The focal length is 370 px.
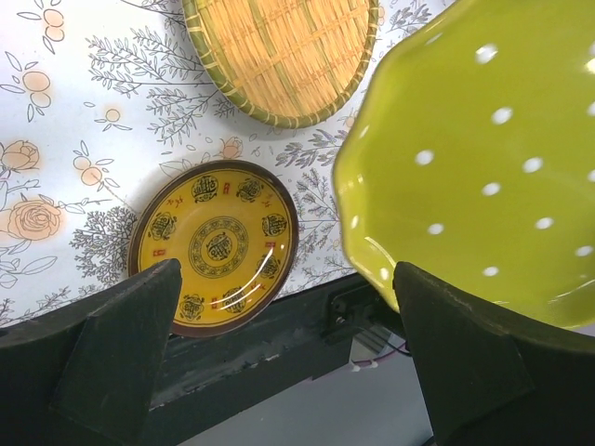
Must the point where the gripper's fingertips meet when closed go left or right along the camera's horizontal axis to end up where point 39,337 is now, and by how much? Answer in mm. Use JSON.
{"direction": "left", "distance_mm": 48}

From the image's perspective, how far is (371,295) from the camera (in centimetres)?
45.9

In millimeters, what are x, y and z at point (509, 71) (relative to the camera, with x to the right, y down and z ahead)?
(94, -67, 155)

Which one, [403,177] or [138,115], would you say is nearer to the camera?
[403,177]

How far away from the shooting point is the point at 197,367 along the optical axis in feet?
1.10

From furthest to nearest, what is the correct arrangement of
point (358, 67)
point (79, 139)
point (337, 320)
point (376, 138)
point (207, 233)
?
point (337, 320), point (358, 67), point (207, 233), point (79, 139), point (376, 138)

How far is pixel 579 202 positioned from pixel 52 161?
294 mm

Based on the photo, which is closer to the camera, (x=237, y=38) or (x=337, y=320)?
(x=237, y=38)

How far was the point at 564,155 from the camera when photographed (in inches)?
6.67

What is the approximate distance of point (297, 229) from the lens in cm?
33.7

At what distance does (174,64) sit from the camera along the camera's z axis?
24.9cm

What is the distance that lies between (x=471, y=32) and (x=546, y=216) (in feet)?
0.33

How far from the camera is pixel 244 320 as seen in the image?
33.1 cm

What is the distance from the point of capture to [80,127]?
226 millimetres

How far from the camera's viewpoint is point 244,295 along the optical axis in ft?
1.10

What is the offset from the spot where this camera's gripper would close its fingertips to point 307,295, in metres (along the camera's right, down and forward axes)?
(0.020, 0.057, 0.251)

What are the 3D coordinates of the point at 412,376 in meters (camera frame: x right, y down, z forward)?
(0.209, 0.257, 0.619)

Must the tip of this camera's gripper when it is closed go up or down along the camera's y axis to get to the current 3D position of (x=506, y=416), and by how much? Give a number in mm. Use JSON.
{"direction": "down", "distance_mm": 21}

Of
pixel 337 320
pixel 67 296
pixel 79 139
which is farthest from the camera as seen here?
pixel 337 320

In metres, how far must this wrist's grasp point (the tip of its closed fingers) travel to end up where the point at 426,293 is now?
0.06

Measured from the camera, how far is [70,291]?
0.25 metres

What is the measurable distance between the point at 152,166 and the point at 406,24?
29.7 centimetres

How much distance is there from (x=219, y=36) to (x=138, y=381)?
8.78 inches

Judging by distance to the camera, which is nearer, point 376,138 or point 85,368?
point 85,368

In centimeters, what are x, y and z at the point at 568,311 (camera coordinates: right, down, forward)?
(15.5, 4.8, 20.1)

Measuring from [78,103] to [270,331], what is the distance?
267mm
